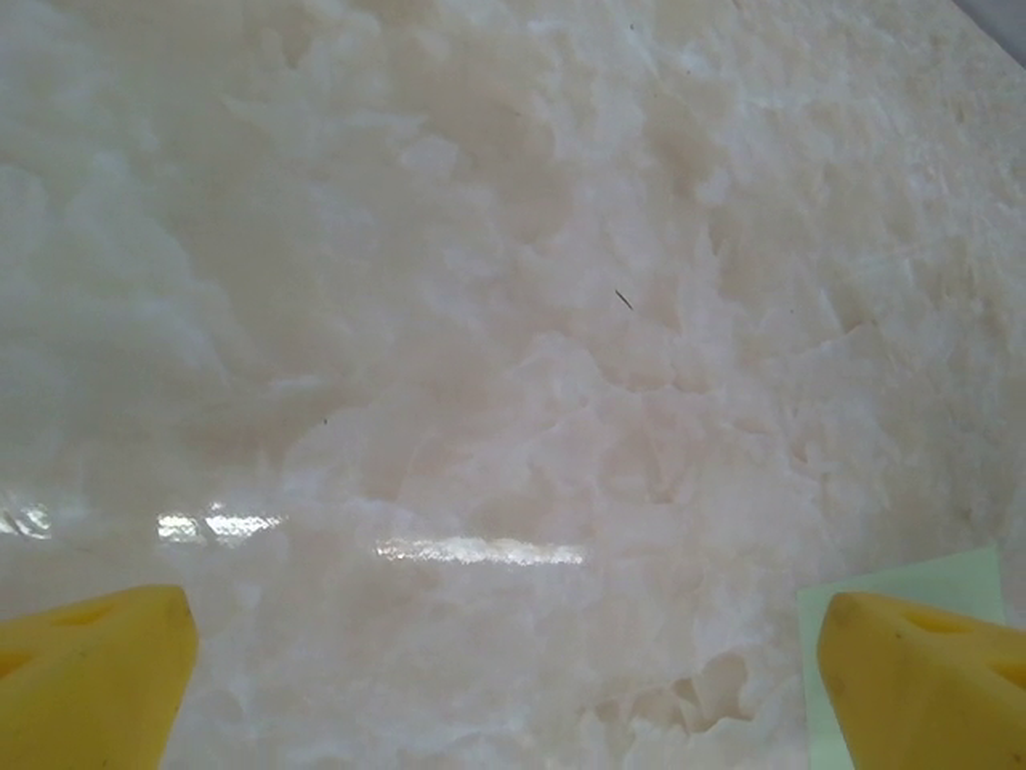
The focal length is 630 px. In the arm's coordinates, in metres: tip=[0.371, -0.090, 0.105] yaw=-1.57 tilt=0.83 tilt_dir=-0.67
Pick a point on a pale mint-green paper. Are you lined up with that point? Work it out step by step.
Pale mint-green paper: pixel (959, 584)
Going straight down, the gripper lands at: (315, 561)
Error right in the picture ≈ 0.348 m
Error up in the picture ≈ -0.029 m
Picture right, in the arm's axes = (cos(yaw), sin(yaw)) = (cos(-1.57), sin(-1.57)) = (0.001, -1.000)
Picture up, in the arm's axes = (-sin(yaw), cos(yaw)) = (1.000, 0.001)
Move = error right × picture right + error up × picture up = 0.348 × (0.001, -1.000) + (-0.029) × (1.000, 0.001) = (-0.029, -0.348) m
Goal = tip + move = (0.371, -0.090) + (-0.029, -0.348) = (0.342, -0.438) m
Length of the move = √((-0.029)² + (-0.348)²) = 0.349 m
Lined up (within 0.02 m)? 0.349 ≥ 0.02, so no
